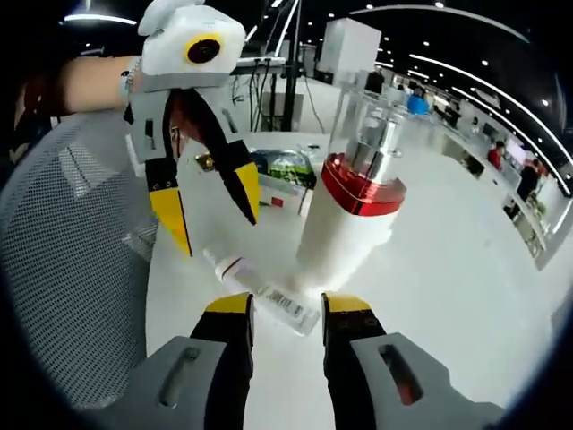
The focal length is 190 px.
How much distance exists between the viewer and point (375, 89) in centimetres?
267.2

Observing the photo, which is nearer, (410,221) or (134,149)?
(134,149)

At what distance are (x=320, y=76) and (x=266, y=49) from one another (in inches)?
167.76

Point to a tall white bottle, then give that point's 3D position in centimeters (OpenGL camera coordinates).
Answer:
[349, 224], at (2.6, -0.6, -7.9)

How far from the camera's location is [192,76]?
3.95 inches

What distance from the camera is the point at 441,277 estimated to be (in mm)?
185

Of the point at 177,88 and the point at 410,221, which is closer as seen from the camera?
the point at 177,88

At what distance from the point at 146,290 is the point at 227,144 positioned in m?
0.167

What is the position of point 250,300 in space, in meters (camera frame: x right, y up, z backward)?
(-0.022, -0.051, -0.098)

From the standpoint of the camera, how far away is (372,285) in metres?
0.177

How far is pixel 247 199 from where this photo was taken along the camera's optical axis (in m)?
0.142

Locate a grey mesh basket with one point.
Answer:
[72, 269]

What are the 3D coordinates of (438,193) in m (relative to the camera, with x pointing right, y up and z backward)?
(0.360, 0.042, -0.348)

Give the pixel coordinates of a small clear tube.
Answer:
[264,291]

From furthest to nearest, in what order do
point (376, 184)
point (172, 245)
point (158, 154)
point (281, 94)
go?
point (281, 94) > point (172, 245) > point (158, 154) > point (376, 184)

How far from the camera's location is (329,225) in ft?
0.291

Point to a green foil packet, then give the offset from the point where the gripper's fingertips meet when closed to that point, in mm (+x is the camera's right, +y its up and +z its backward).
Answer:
[286, 170], offset (-14, 123, -179)

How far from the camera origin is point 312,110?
1.763 metres

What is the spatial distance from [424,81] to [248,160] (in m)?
5.892

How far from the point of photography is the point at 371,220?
76 millimetres

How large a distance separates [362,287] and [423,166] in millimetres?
485
